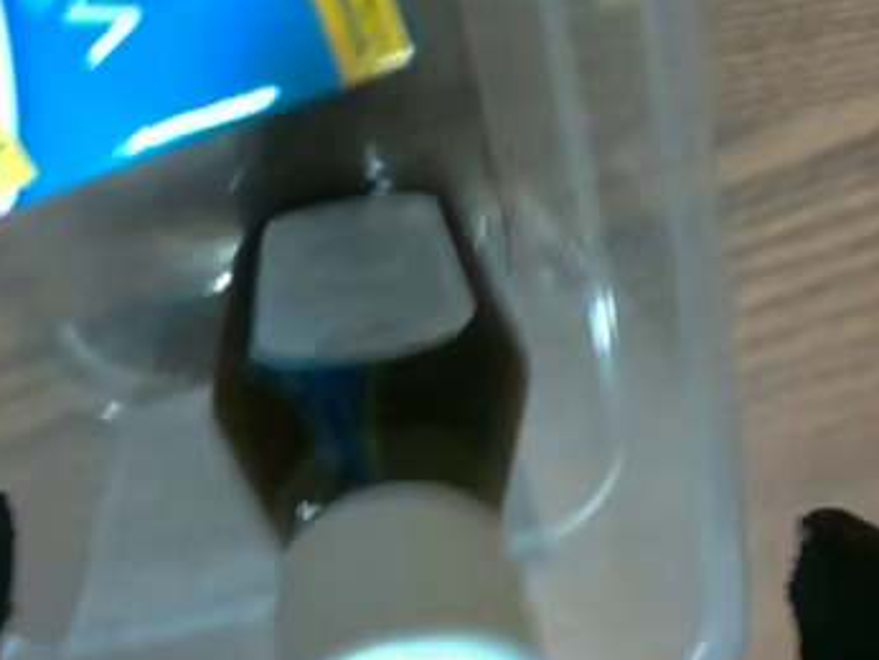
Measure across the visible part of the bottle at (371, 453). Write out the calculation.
Physical size ≈ 4.0 cm
Opposite edges: (241, 463), (514, 443)
Size in pixels = √((514 - 241)² + (463 - 443)²) = 274 px
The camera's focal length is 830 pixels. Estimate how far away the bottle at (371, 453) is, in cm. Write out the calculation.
Distance from the camera = focal length · physical size / size in pixels = 830 · 4.0 / 274 = 12.1 cm
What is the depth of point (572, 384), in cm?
20.9
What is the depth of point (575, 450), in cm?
21.8
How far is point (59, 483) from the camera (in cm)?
21.1
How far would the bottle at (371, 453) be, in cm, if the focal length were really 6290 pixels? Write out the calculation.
Distance from the camera = focal length · physical size / size in pixels = 6290 · 4.0 / 274 = 91.8 cm
